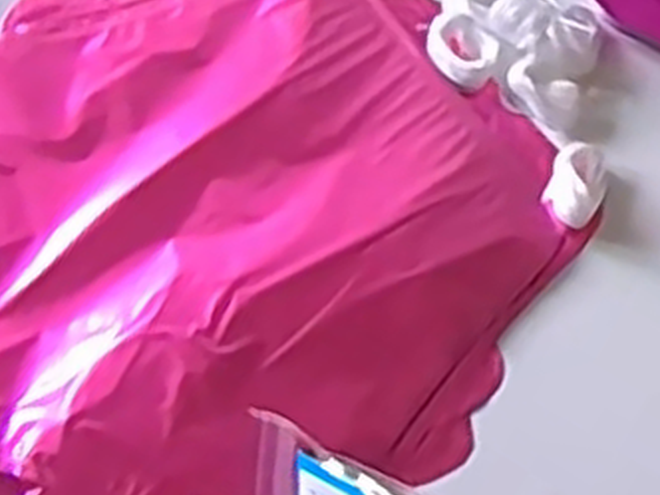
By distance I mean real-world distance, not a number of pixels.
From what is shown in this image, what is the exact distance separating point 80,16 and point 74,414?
0.561 ft

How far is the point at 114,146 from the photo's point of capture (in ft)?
1.551

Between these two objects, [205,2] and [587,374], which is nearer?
[587,374]

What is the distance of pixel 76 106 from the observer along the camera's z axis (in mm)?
480

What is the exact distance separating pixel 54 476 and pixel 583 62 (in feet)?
0.821

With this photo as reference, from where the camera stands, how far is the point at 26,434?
424 millimetres

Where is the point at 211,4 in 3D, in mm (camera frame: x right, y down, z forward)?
(-48, -99, 495)

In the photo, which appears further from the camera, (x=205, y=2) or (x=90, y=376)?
(x=205, y=2)

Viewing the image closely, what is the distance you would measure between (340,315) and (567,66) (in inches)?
5.23

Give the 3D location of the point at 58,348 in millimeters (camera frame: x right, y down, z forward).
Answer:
(-98, 37, 440)

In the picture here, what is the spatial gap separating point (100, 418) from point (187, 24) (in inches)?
6.58

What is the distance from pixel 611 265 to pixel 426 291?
0.069 meters

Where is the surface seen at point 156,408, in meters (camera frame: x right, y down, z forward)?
(-0.061, 0.057, 0.424)

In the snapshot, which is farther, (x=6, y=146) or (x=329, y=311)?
(x=6, y=146)

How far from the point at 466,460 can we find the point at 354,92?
150 millimetres

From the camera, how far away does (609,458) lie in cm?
41.5

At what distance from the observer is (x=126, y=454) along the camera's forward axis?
1.374 feet

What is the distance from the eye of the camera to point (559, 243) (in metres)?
0.440

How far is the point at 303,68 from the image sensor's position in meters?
0.476

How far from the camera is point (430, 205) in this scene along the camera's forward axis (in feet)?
1.466

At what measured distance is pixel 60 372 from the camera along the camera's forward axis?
17.09 inches
